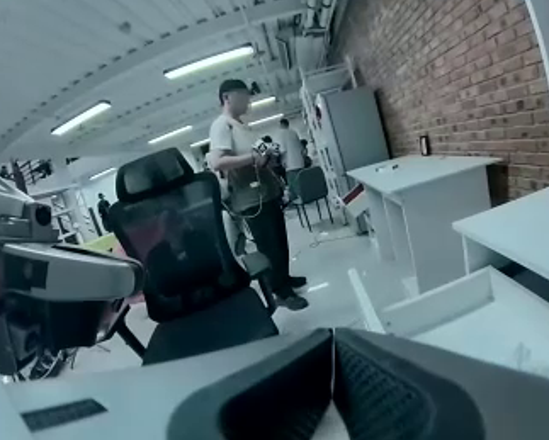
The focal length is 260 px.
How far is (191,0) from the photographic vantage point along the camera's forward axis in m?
2.13

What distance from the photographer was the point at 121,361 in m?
1.88

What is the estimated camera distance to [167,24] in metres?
2.41

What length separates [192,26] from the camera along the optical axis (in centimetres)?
258.4

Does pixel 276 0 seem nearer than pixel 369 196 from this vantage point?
No

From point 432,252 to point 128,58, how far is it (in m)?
3.73

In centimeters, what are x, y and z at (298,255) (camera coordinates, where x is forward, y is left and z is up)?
(272.0, -24.5, -38.0)

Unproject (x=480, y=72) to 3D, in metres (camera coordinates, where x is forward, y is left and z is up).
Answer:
(0.842, -0.939, 0.694)

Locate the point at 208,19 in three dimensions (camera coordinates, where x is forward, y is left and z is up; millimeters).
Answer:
(2547, 879, 2309)

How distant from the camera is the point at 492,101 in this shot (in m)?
0.84

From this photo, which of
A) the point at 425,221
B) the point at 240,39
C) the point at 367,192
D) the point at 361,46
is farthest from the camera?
the point at 240,39

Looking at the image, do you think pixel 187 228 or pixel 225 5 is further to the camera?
pixel 225 5

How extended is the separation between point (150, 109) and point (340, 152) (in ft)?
11.50

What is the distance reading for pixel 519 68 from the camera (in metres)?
0.62

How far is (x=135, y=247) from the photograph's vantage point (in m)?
1.09

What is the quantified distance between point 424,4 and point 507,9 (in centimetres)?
65.9

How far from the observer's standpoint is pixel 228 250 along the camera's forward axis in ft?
3.84

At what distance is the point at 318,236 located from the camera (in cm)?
302.8

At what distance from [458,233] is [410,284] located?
1.536 ft

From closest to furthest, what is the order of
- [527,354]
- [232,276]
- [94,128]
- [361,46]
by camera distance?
[527,354] → [232,276] → [361,46] → [94,128]

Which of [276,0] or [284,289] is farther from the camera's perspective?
[276,0]

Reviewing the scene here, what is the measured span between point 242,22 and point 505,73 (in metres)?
2.84

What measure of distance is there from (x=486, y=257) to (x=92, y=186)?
531.2 cm
